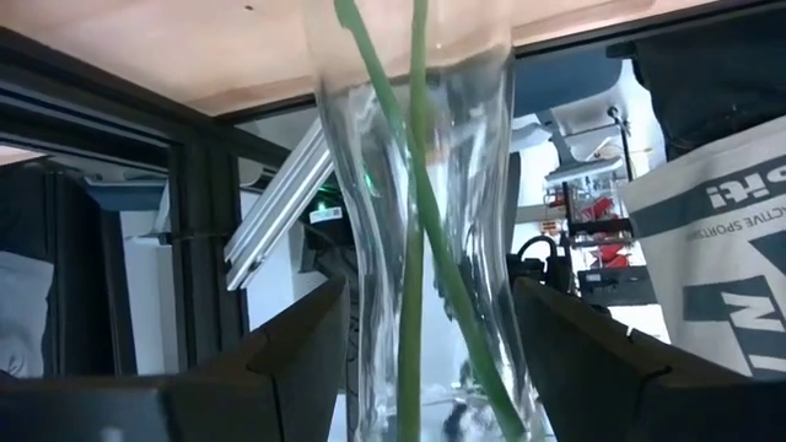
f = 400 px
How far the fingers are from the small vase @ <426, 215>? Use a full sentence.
From the fingertips, the distance to the small vase @ <426, 215> comes to 2.3 cm.
